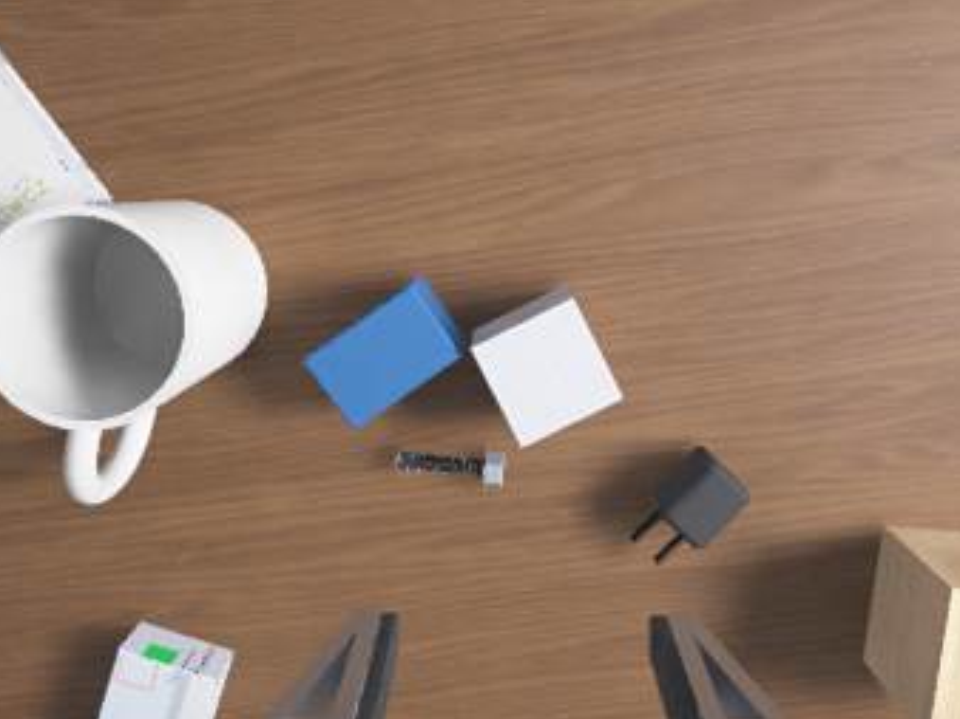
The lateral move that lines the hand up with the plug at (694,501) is 69 mm to the right.
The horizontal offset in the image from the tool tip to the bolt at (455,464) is 22 mm to the left.
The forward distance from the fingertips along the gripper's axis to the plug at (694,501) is 222 mm.
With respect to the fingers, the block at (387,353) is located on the left.
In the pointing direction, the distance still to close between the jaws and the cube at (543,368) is 212 mm.
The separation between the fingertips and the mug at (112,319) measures 296 mm.
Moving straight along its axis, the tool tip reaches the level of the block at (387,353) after 217 mm.
